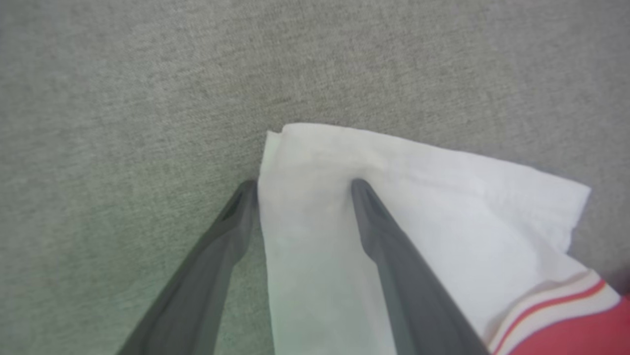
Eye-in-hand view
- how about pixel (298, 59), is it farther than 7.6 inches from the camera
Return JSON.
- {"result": false}
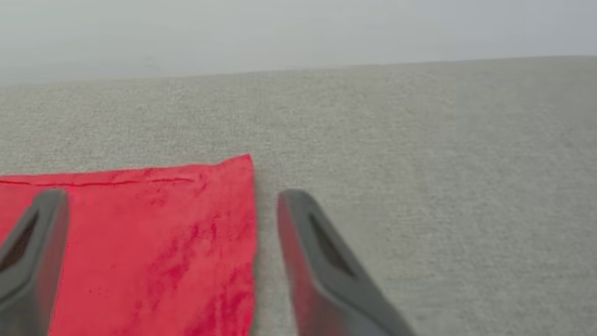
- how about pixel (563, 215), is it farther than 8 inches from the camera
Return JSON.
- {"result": true}
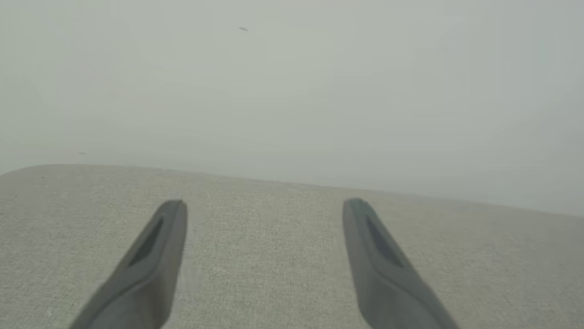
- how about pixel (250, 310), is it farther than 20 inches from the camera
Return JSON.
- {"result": false}
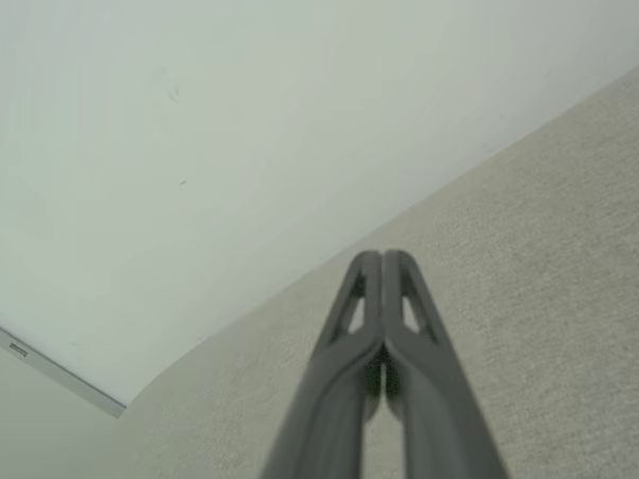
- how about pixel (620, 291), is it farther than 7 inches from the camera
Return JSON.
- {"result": true}
